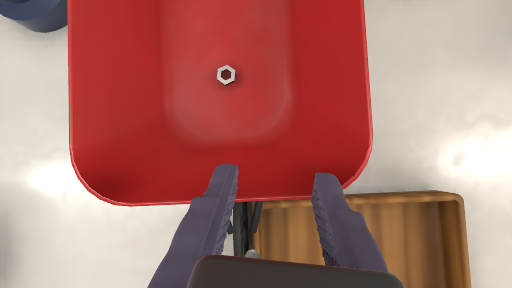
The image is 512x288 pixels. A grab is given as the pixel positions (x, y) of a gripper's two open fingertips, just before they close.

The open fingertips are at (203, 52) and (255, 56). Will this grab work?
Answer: No

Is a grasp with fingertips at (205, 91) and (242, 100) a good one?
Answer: No

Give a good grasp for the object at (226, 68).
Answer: [[207, 86], [247, 68]]

